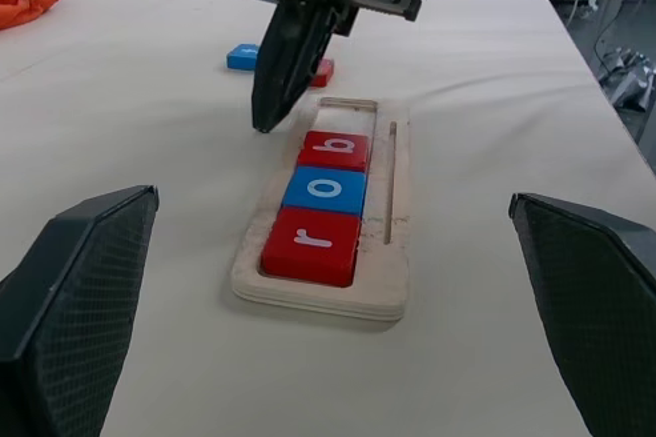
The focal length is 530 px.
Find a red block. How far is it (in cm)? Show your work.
Location: (312, 245)
Opposite edges: (269, 239), (356, 253)
Size in pixels = sqrt((356 - 269)^2 + (253 - 239)^2) = 88 px
Physical size ≈ 3.0 cm
Depth = focal length * physical size / size in pixels = 530 * 3.0 / 88 = 18.1 cm
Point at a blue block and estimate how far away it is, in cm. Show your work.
Location: (317, 188)
Opposite edges: (289, 184), (363, 194)
Size in pixels = sqrt((363 - 289)^2 + (194 - 184)^2) = 75 px
Physical size ≈ 3.0 cm
Depth = focal length * physical size / size in pixels = 530 * 3.0 / 75 = 21.2 cm
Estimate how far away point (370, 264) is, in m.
0.178
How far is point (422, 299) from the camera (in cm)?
17.5
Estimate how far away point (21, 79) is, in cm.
35.3
